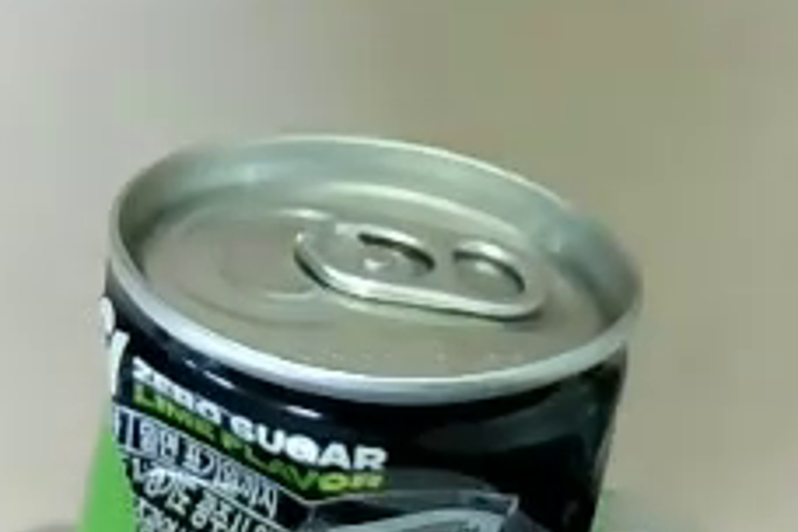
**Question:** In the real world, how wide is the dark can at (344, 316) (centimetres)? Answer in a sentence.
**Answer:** The breadth of the dark can at (344, 316) is about 4.7 centimeters.

